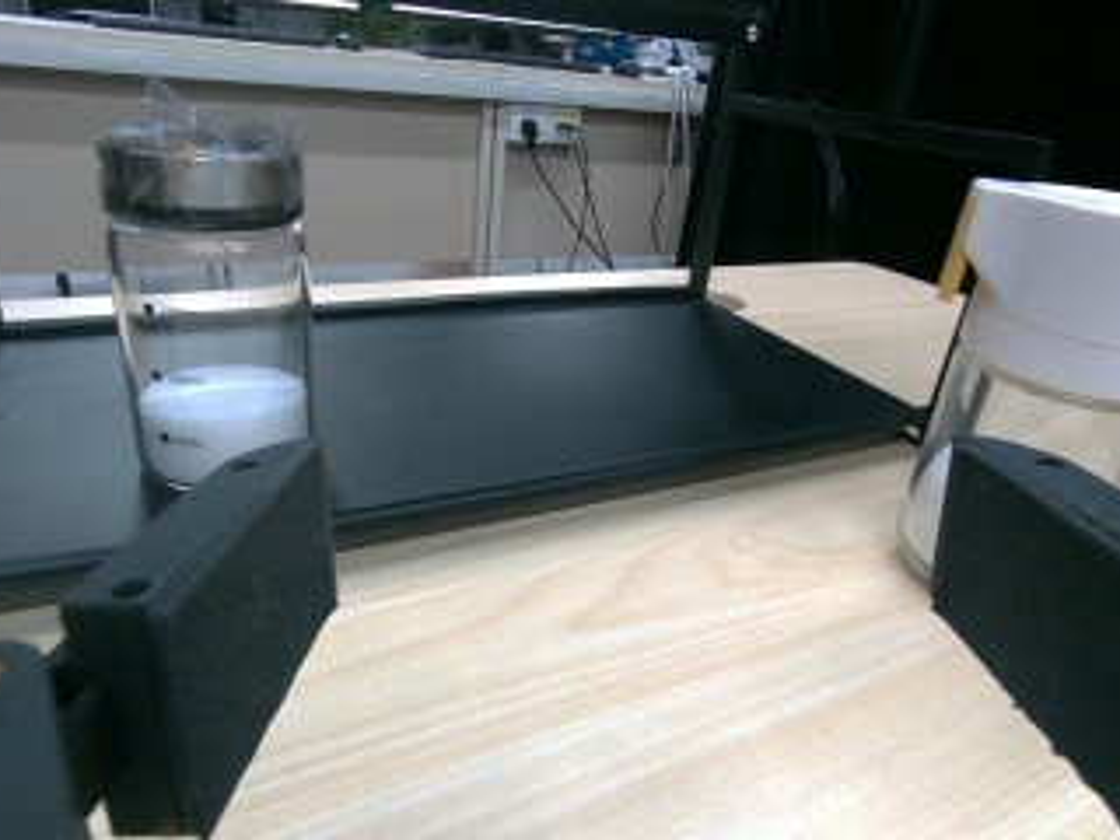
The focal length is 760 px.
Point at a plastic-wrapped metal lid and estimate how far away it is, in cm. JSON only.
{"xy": [190, 176], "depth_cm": 20.5}
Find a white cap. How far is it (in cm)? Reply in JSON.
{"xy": [1111, 271], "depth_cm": 19.2}
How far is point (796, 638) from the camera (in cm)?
22.8
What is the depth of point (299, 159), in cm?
22.8
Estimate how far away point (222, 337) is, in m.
0.225
